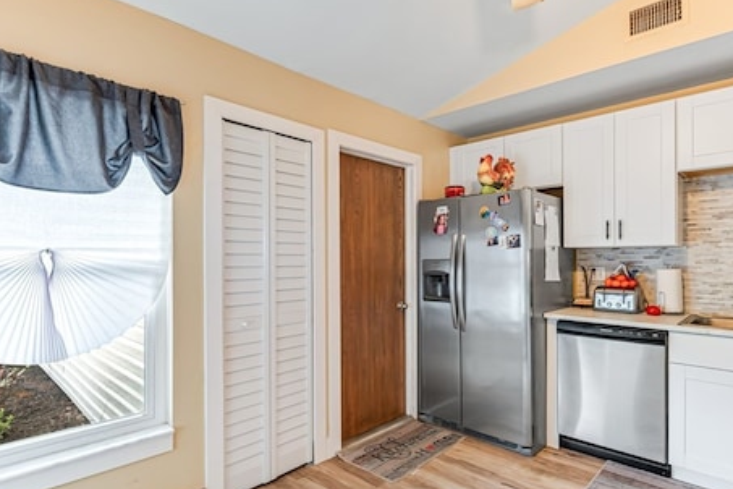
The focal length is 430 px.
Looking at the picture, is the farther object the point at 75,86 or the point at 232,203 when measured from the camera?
the point at 232,203

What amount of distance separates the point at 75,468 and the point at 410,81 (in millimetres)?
2804

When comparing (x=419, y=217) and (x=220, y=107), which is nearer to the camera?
(x=220, y=107)

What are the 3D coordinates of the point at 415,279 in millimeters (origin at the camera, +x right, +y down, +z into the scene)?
(401, 284, 3410)

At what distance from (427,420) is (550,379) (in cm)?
102

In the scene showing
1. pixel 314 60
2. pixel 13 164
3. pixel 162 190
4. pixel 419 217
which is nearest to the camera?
pixel 13 164

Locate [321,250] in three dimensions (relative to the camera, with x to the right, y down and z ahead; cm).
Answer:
(-28, 4, 277)

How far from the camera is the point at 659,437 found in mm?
2388

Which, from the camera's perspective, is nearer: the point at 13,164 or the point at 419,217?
the point at 13,164

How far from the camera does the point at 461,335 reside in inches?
122

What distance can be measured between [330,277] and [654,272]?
2285mm

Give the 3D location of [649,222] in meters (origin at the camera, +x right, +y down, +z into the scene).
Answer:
(1.84, -0.14, 2.67)

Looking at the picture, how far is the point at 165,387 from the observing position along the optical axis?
6.90 feet

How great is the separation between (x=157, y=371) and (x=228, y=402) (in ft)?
1.41

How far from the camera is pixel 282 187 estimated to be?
2.60 metres

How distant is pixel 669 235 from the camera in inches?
102

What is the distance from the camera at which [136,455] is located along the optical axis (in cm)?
197

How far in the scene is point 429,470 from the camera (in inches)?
102

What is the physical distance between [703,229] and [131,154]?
3398 millimetres

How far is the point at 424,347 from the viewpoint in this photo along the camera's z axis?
11.0ft

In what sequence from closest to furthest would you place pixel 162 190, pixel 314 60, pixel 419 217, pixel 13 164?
pixel 13 164 → pixel 162 190 → pixel 314 60 → pixel 419 217

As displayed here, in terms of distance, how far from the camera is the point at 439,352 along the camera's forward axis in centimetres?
325

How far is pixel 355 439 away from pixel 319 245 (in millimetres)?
1441
